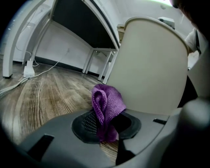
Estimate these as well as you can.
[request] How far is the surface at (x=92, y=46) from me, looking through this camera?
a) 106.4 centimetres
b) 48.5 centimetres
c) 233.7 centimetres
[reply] a) 106.4 centimetres
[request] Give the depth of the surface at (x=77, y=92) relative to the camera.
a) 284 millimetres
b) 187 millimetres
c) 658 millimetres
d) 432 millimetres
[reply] a) 284 millimetres
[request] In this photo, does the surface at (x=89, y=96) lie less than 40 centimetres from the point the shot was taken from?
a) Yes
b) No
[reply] a) Yes
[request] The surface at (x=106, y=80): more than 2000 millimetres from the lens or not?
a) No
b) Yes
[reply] a) No
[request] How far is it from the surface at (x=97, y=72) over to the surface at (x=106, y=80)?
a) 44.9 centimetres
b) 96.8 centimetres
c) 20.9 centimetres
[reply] b) 96.8 centimetres
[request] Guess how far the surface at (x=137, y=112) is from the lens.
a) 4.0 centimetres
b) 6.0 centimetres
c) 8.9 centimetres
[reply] b) 6.0 centimetres
